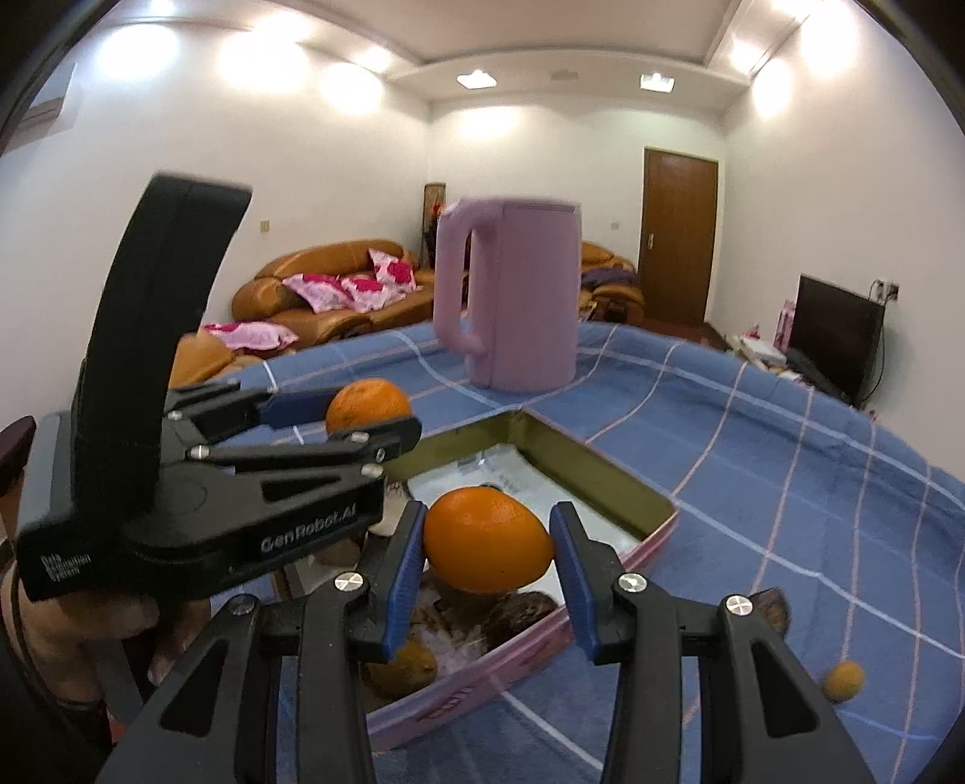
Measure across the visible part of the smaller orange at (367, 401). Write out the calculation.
Real size ≈ 4.1 cm
Edges: (327, 411), (405, 393)
Apparent size = √((405 − 327)² + (411 − 393)²) = 80 px
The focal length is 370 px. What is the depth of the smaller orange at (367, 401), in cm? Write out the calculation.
Distance from the camera = focal length × real size / apparent size = 370 × 4.1 / 80 = 19.0 cm
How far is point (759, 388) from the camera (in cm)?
31.5
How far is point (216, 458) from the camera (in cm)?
9.3
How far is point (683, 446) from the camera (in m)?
0.310
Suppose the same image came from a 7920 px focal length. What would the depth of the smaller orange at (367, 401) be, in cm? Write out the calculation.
Distance from the camera = focal length × real size / apparent size = 7920 × 4.1 / 80 = 405.9 cm
